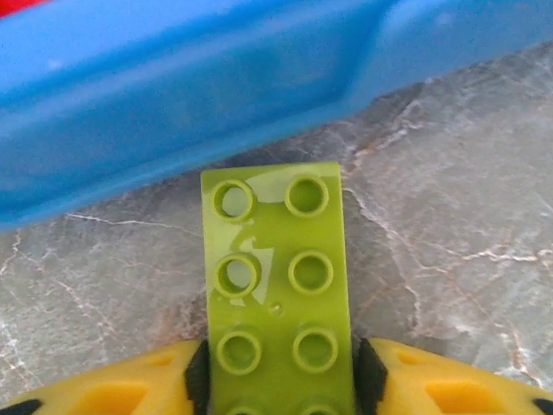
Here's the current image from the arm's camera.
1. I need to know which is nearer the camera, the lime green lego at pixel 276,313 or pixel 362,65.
Closer: pixel 362,65
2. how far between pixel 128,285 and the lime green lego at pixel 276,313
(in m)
Just about 0.040 m.
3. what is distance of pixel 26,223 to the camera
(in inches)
Around 3.0 in.
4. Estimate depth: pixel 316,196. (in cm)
Around 8.5 cm.
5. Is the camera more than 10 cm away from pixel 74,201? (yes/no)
no
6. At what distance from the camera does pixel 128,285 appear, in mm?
Around 99 mm.
